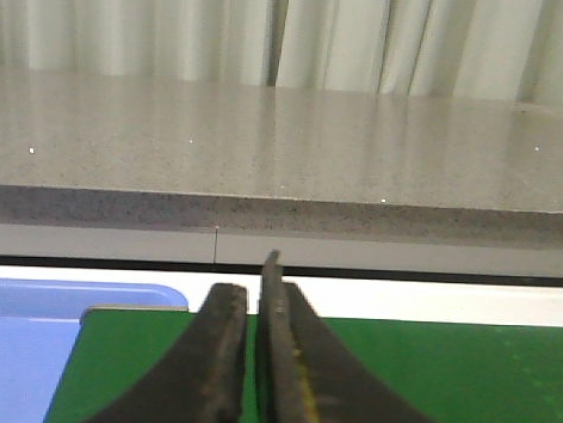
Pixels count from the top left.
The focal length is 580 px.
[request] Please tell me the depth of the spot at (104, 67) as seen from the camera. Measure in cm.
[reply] ~116.5 cm
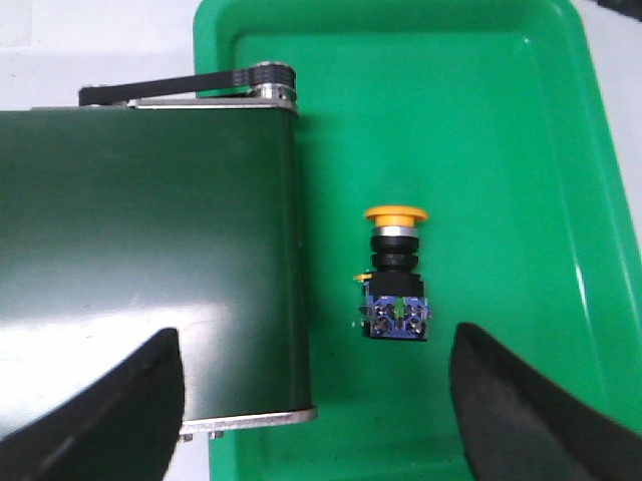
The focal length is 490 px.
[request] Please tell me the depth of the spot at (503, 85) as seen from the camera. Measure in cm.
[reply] ~35.6 cm
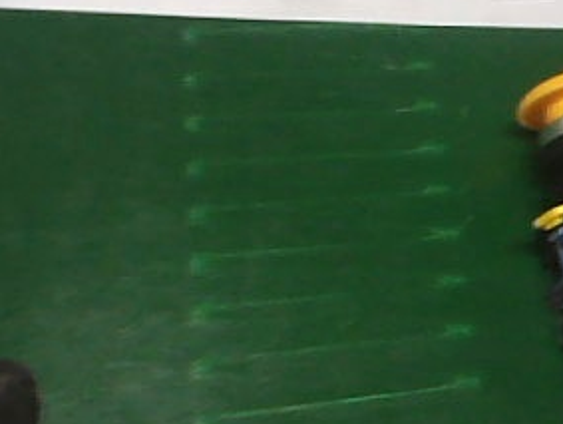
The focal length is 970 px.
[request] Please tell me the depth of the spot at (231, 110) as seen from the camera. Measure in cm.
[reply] ~29.5 cm
